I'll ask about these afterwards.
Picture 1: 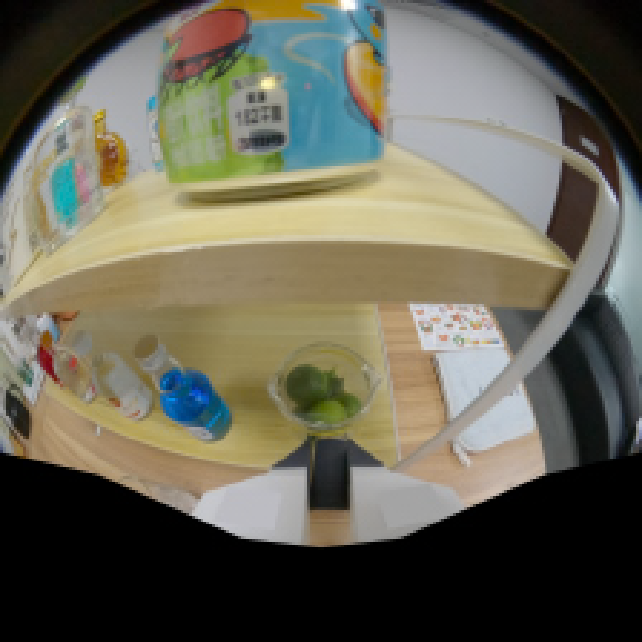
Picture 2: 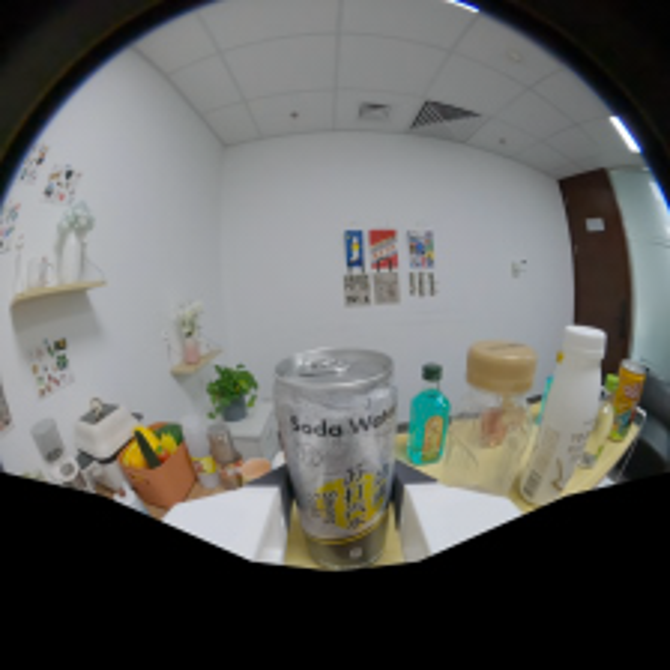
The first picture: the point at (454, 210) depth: 3.9 centimetres
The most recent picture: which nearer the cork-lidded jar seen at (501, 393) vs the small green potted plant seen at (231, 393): the cork-lidded jar
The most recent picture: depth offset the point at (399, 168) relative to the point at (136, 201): 95.7 centimetres
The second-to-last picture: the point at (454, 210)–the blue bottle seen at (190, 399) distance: 15.6 centimetres
